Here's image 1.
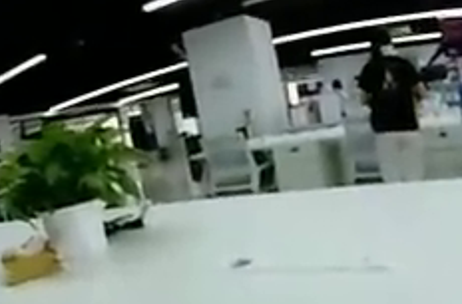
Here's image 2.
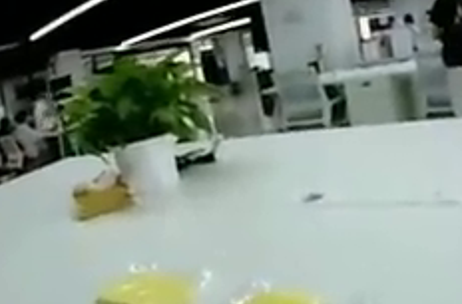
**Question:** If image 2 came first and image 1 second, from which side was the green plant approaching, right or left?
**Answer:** right

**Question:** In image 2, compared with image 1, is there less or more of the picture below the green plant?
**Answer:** more

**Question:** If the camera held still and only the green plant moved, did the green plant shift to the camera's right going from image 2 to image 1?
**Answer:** no

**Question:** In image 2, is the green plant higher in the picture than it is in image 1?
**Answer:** yes

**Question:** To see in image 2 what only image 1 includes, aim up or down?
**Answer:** up

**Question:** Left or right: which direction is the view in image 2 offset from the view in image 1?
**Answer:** left

